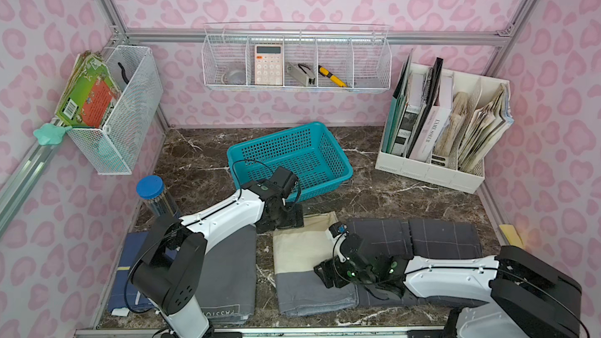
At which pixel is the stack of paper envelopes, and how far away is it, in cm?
(482, 129), 94.0 cm
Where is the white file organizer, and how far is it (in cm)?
(442, 125), 94.8 cm
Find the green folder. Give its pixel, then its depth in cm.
(397, 106), 89.3 cm
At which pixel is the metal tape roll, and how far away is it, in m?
(236, 78), 0.982 m
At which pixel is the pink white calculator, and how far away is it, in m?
(268, 72), 0.968 m
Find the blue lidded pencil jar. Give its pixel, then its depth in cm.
(150, 189), 80.8 cm
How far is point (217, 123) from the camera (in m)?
1.268
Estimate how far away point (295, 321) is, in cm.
79.2
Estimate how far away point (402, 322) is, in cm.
78.7
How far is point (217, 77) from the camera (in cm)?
101.6
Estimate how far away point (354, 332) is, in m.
0.780
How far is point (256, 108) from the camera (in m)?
1.214
